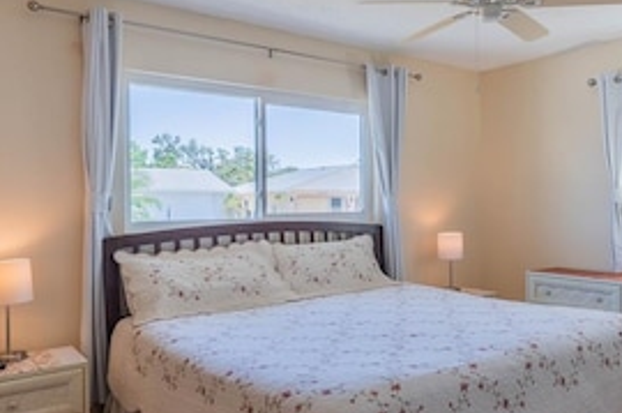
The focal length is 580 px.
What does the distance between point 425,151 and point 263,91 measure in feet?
5.05

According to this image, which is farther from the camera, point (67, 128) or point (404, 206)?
point (404, 206)

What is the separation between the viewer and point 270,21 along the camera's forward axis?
4048 millimetres

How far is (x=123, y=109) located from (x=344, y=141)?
1.64 meters

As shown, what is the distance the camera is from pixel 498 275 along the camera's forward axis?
5.15 meters

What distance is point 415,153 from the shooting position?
16.0ft

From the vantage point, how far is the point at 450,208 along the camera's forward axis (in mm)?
5104

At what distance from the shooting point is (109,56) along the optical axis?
138 inches

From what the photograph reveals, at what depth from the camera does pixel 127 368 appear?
312 cm

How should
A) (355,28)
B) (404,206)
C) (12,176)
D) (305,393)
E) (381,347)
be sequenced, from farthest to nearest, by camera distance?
(404,206) → (355,28) → (12,176) → (381,347) → (305,393)

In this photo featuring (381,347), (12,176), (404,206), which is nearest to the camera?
(381,347)

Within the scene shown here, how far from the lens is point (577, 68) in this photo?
14.4 feet

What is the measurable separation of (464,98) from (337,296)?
98.3 inches

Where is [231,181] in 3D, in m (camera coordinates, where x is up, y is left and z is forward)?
(0.18, 0.50, 4.10)

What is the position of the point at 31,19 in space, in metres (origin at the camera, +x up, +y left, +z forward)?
(1.02, 1.47, 3.44)

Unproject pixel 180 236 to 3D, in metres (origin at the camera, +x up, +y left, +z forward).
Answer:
(-0.18, 0.77, 3.80)

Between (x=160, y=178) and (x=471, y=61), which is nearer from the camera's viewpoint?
(x=160, y=178)

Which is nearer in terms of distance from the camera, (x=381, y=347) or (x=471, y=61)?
(x=381, y=347)

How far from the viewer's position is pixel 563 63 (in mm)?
4500

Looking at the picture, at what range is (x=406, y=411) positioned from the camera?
1.87 meters

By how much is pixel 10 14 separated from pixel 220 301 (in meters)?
1.89

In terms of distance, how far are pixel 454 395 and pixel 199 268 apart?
6.20 feet

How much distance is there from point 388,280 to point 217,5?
2139 mm
